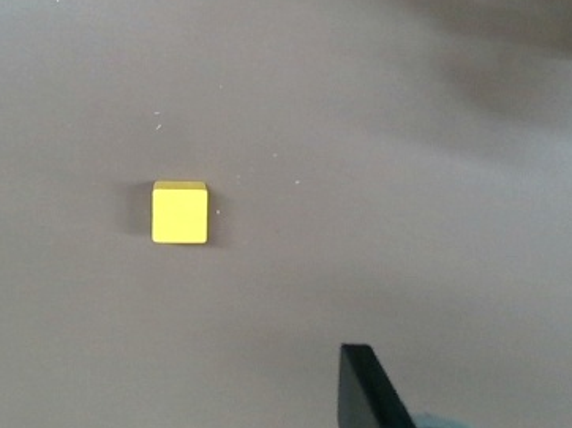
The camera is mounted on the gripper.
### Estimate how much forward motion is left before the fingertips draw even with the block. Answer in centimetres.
38.8 cm

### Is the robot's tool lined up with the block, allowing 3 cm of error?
Nope

